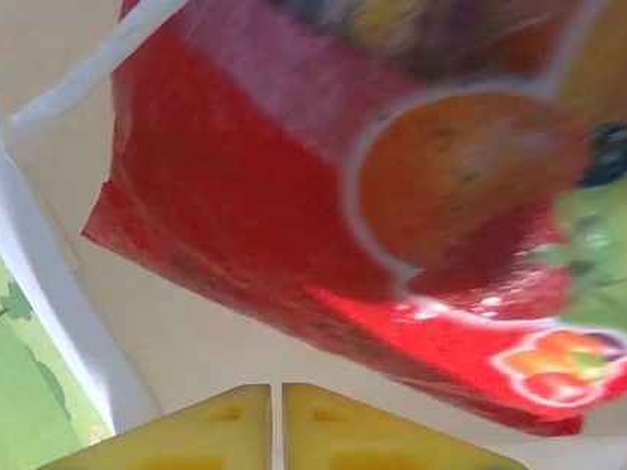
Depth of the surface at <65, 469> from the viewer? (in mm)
65 mm, roughly.
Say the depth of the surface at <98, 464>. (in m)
Estimated at 0.066 m.
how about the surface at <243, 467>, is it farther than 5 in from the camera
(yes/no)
no
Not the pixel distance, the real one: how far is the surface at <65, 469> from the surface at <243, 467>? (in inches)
Around 0.8 in, point to point.
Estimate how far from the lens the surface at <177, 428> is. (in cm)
Maybe 7.5 cm.
